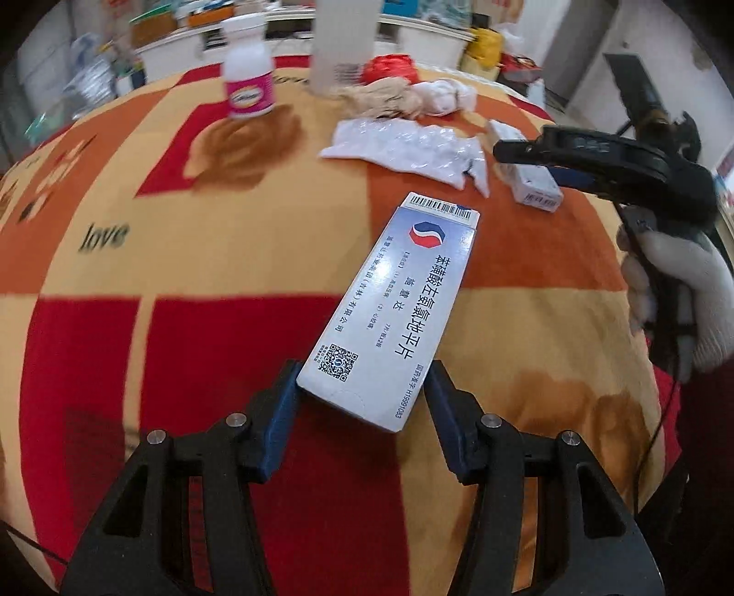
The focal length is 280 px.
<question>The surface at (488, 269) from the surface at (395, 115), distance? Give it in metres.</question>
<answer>0.17</answer>
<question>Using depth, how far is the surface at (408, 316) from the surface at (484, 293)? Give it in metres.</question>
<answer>0.07</answer>
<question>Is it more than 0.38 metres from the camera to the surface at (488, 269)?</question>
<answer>No.</answer>
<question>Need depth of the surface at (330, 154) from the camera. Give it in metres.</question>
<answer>0.19</answer>
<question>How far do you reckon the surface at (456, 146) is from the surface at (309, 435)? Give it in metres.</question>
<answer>0.23</answer>
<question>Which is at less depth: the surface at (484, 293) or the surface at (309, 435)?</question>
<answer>surface at (309, 435)</answer>
